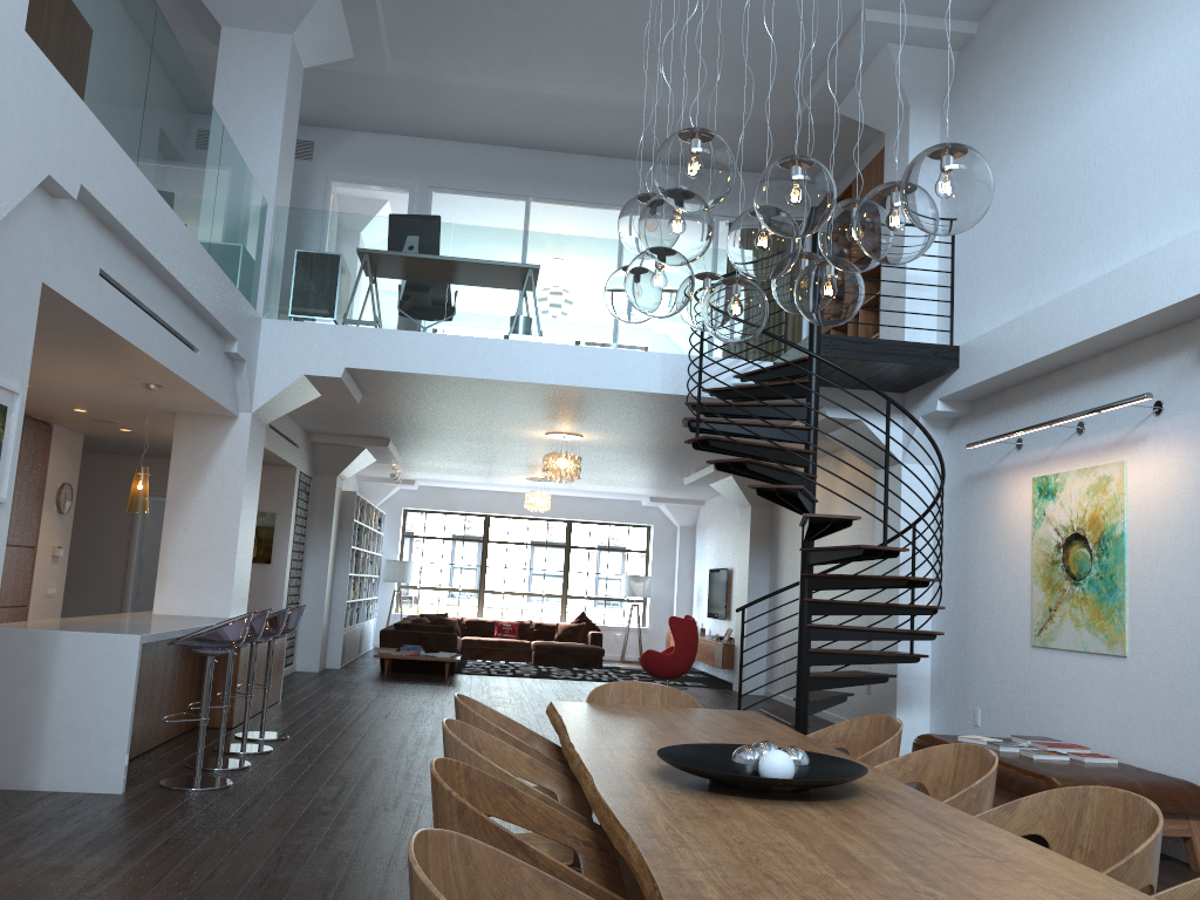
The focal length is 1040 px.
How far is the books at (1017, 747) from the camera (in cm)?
635.3
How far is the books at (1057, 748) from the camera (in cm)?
642.9
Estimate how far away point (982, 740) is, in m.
6.646
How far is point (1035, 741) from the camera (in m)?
6.723
